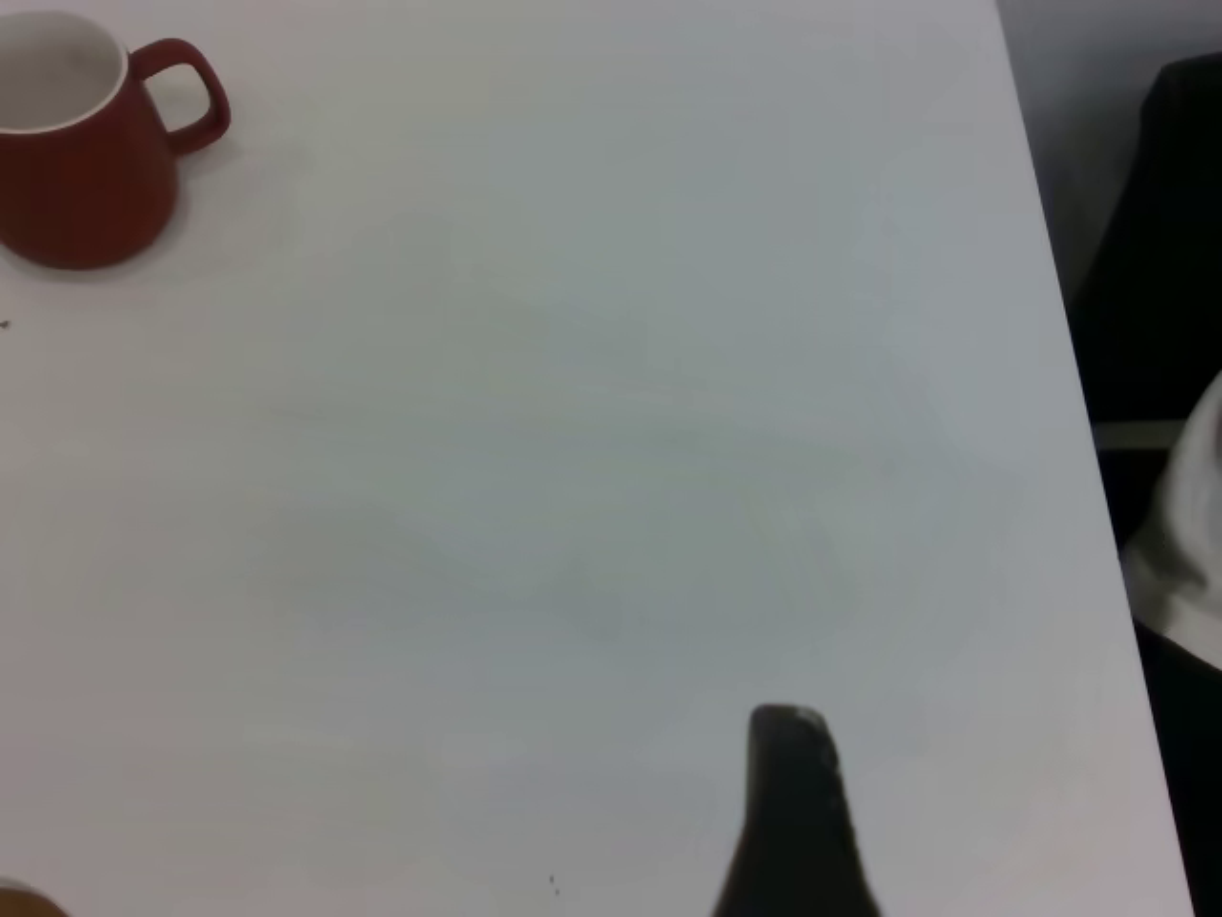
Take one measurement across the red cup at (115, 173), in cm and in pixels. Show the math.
Actual size ≈ 10.2 cm
Opposite edges: (115, 39), (115, 262)
Size in pixels = 262 − 39 = 223 px
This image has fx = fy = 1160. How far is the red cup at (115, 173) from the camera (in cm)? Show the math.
Distance = focal length × actual size / size in pixels = 1160 × 10.2 / 223 = 53.1 cm
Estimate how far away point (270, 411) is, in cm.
53.3
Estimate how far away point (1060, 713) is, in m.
0.49
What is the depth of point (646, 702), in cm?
47.9
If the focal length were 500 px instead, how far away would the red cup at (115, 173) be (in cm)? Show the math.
Distance = focal length × actual size / size in pixels = 500 × 10.2 / 223 = 22.9 cm
